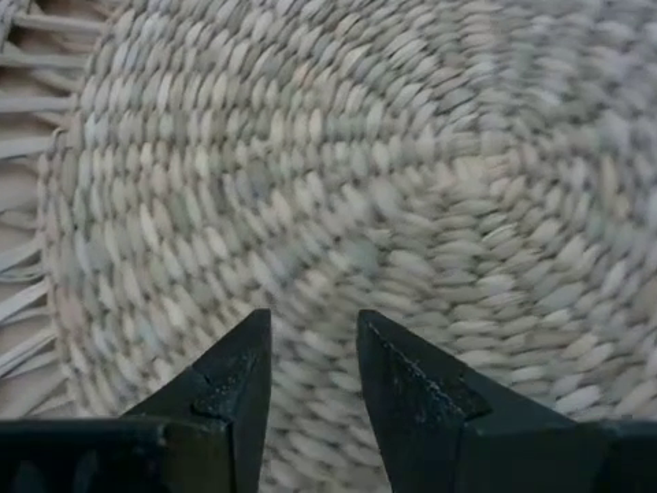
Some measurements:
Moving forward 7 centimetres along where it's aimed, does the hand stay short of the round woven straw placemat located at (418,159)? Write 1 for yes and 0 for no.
0
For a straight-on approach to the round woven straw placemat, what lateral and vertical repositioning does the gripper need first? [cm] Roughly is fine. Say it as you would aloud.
three centimetres right / four centimetres up
